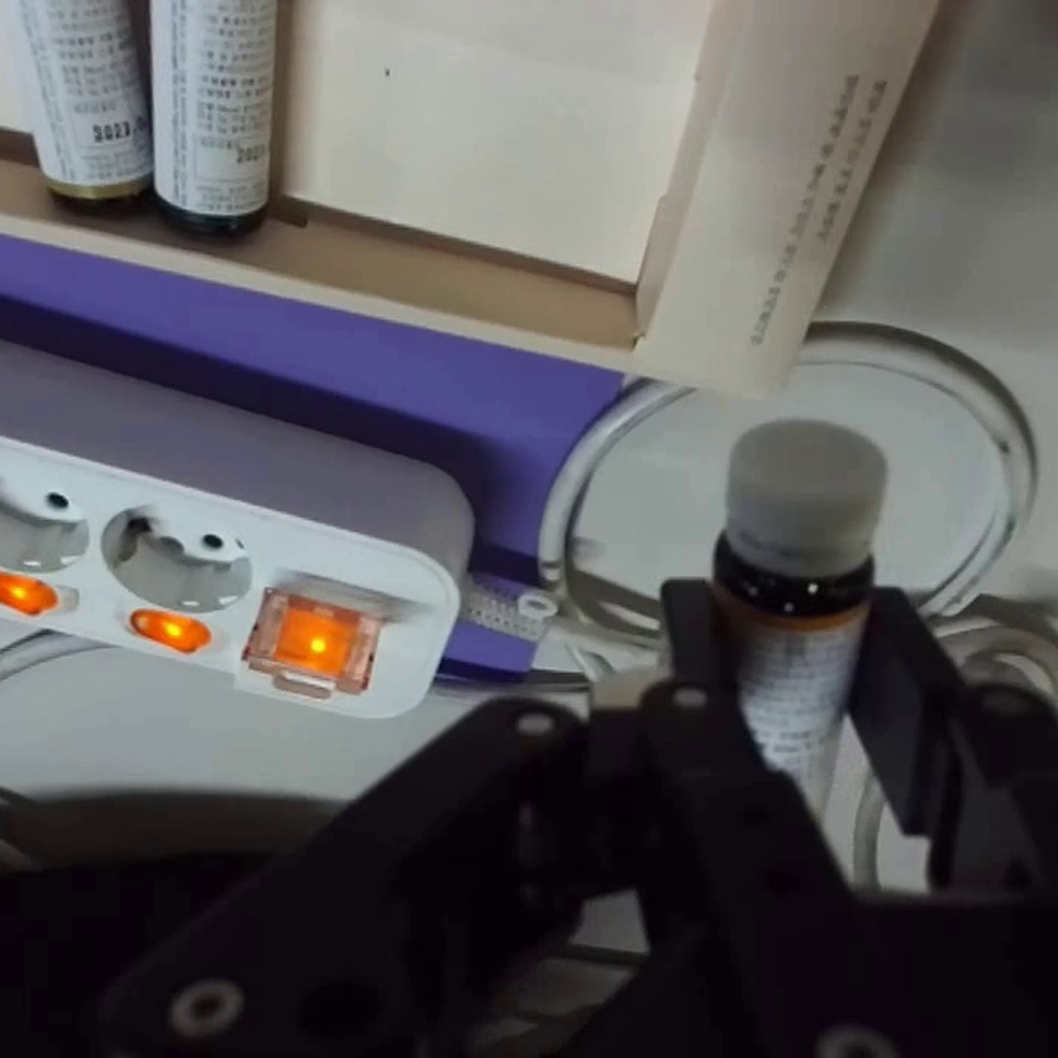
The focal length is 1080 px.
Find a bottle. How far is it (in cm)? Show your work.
Position in the image: (227, 93)
Opposite edges: (156, 117), (272, 117)
Span in pixels = 272 - 156 = 116 px
Actual span ≈ 2.3 cm
Distance = focal length * actual span / span in pixels = 1080 * 2.3 / 116 = 21.4 cm
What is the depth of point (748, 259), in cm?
23.7
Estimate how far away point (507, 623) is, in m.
0.324
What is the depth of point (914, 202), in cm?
25.8
